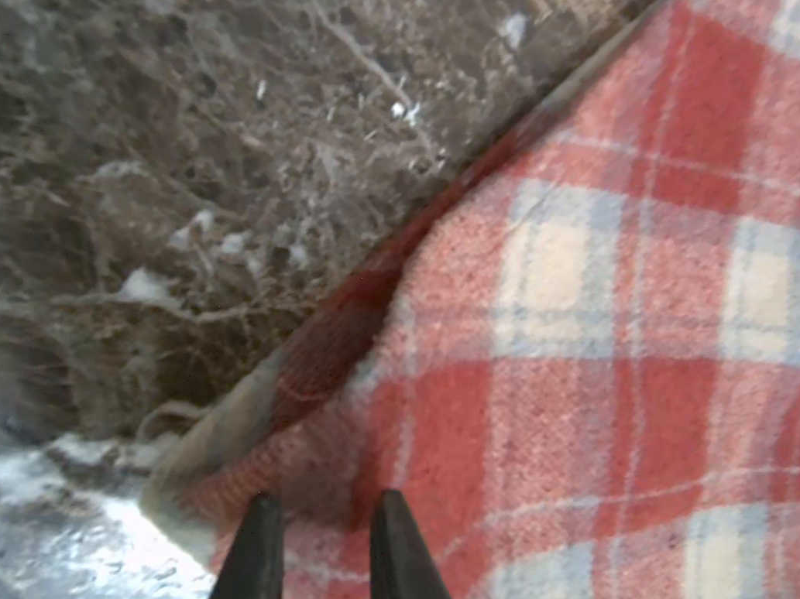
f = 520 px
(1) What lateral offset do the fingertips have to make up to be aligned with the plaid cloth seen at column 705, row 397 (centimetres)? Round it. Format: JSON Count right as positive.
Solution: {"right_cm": 12}
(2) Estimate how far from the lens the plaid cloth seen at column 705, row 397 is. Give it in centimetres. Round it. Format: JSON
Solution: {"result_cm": 16}
